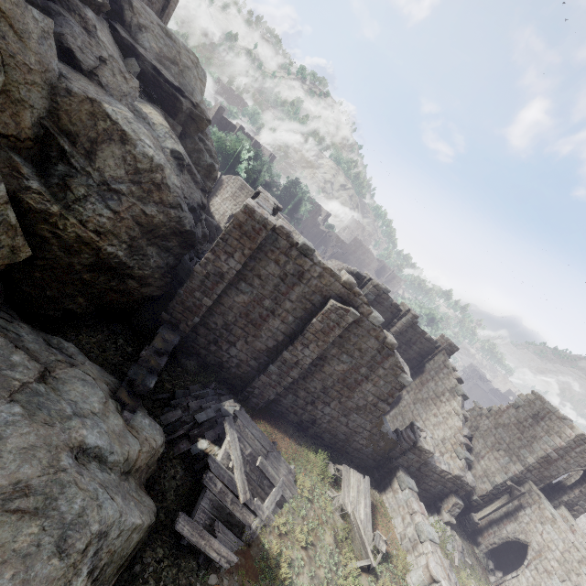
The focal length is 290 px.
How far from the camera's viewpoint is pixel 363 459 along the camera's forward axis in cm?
1636

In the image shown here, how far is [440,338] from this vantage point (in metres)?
25.2

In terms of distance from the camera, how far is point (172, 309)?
471 inches

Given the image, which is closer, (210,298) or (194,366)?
(210,298)

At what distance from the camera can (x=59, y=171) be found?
27.6ft

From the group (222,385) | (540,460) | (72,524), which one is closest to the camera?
(72,524)

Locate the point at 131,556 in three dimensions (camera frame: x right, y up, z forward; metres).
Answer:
(-3.59, -5.84, 6.50)

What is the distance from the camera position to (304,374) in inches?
545

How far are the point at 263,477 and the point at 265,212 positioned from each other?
962 cm

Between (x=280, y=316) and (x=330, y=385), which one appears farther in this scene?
(x=330, y=385)

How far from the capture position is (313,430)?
15.3 m

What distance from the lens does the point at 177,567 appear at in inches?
283

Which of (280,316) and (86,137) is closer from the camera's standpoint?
(86,137)

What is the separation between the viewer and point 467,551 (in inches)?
690

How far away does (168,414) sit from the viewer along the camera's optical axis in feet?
33.9

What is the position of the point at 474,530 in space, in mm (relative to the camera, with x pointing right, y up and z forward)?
(12561, -16421, 20250)

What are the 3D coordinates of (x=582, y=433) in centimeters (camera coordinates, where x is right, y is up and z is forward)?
(1797, -872, 1817)

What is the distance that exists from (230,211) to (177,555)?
3300 centimetres

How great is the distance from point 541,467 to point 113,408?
25.4 meters

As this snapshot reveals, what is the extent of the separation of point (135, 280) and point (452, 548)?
2112 cm

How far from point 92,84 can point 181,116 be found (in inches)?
324

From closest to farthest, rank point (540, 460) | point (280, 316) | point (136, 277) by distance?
point (136, 277) → point (280, 316) → point (540, 460)

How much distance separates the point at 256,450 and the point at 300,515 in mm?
3072
